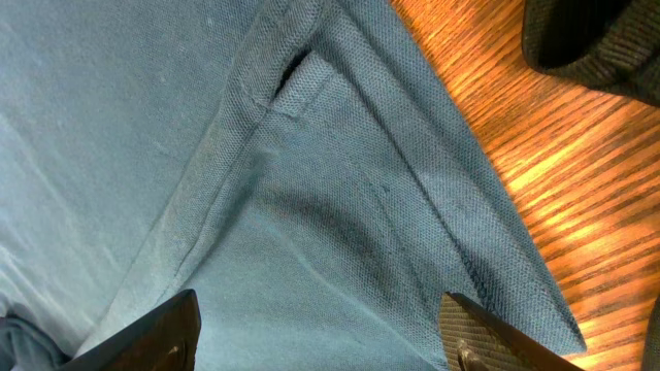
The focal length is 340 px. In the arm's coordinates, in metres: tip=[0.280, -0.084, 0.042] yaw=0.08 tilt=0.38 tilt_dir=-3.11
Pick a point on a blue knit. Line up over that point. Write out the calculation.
Blue knit: at (308, 206)
Going straight down, the gripper lands at: (371, 226)
Offset right in the picture ≈ -0.028 m
Offset up in the picture ≈ 0.003 m
Picture right, in the arm's axes = (cos(yaw), sin(yaw)) = (cos(0.08), sin(0.08)) = (0.997, 0.080)
Picture up, in the arm's axes = (-sin(yaw), cos(yaw)) = (-0.080, 0.997)
Move = offset right * picture right + offset up * picture up = -0.028 * (0.997, 0.080) + 0.003 * (-0.080, 0.997) = (-0.028, 0.001) m
Goal = tip + move = (0.280, -0.084) + (-0.028, 0.001) = (0.252, -0.083) m
Length of the move = sqrt((-0.028)^2 + 0.001^2) = 0.028 m
Lined up already (within 0.02 m)? 0.028 >= 0.02, so no
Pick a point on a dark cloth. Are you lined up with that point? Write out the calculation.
Dark cloth: at (597, 37)
Going straight down, the gripper lands at: (371, 226)
Offset right in the picture ≈ 0.054 m
Offset up in the picture ≈ 0.070 m
Picture right, in the arm's axes = (cos(yaw), sin(yaw)) = (cos(0.08), sin(0.08)) = (0.997, 0.080)
Picture up, in the arm's axes = (-sin(yaw), cos(yaw)) = (-0.080, 0.997)
Move = offset right * picture right + offset up * picture up = 0.054 * (0.997, 0.080) + 0.070 * (-0.080, 0.997) = (0.048, 0.074) m
Goal = tip + move = (0.280, -0.084) + (0.048, 0.074) = (0.328, -0.010) m
Length of the move = sqrt(0.048^2 + 0.074^2) = 0.088 m
Lined up (within 0.02 m)? 0.088 >= 0.02, so no
